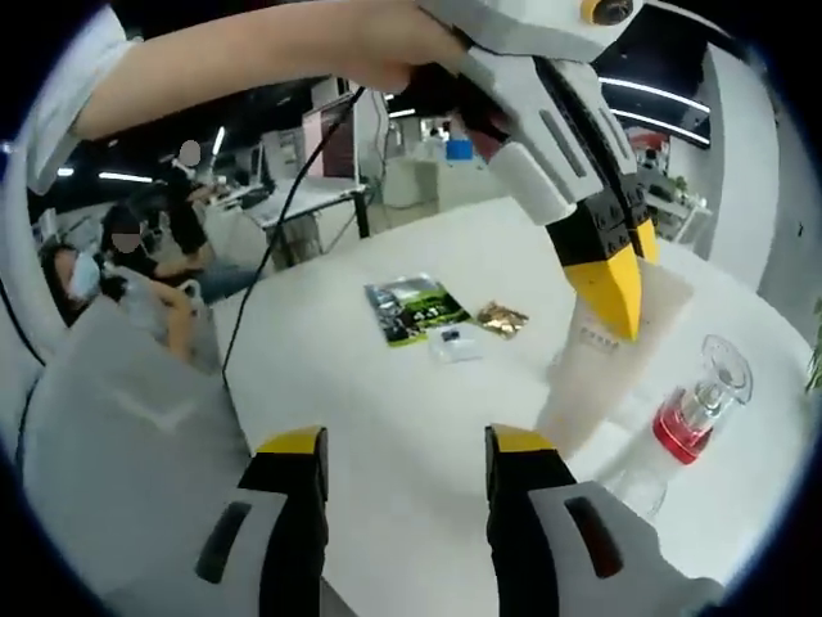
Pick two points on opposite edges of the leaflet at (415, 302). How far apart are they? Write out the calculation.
True size ~ 12.0 cm
Opposite edges: (376, 319), (447, 290)
Size in pixels = sqrt((447 - 376)**2 + (319 - 290)**2) = 77 px
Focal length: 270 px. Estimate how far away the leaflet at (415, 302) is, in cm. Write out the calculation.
Distance = focal length * true size / size in pixels = 270 * 12.0 / 77 = 42.1 cm
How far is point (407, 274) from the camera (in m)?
0.49
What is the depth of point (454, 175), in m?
2.62
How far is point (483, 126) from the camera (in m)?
0.09
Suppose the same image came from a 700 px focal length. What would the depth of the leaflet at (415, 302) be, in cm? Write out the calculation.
Distance = focal length * true size / size in pixels = 700 * 12.0 / 77 = 109.1 cm
